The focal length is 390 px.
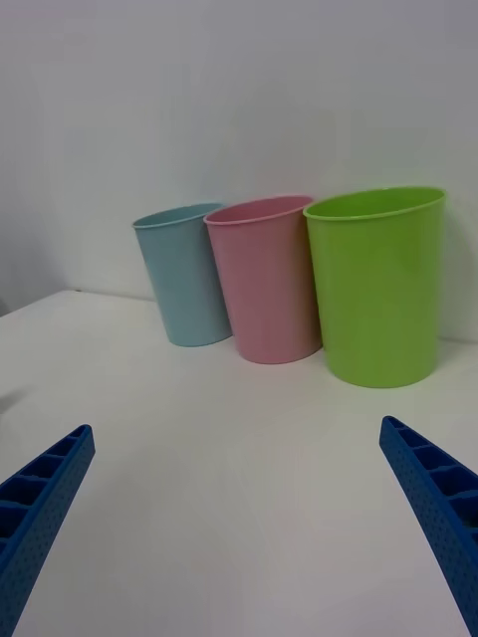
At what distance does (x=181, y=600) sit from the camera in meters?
0.318

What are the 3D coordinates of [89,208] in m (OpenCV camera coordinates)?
(-0.331, -0.257, 0.887)

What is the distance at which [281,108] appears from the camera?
0.529m

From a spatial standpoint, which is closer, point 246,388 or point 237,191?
point 246,388

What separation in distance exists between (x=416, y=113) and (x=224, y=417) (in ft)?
1.390

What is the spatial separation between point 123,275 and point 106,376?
35.7 centimetres

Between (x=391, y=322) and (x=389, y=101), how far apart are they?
25.4 cm

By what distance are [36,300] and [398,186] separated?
1134 mm

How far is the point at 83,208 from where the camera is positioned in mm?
901

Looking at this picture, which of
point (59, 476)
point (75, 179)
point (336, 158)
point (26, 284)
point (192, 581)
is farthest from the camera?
point (26, 284)

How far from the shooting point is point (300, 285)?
1.740 ft

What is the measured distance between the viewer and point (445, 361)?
50.9cm

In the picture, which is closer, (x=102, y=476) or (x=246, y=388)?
(x=102, y=476)

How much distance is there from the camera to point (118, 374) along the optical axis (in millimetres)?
657

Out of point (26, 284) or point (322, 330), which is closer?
point (322, 330)

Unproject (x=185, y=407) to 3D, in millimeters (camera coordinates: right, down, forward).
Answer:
(-68, 119, 544)

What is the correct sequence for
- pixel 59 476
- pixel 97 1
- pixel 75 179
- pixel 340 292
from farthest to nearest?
1. pixel 75 179
2. pixel 97 1
3. pixel 340 292
4. pixel 59 476

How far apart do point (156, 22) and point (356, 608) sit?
0.734 meters

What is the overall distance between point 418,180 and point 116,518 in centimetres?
51.3

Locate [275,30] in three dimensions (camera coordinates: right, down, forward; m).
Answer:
(0.050, -0.360, 0.478)

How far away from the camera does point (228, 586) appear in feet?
1.045

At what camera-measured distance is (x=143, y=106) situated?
65.8 centimetres

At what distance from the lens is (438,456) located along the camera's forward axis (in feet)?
0.409
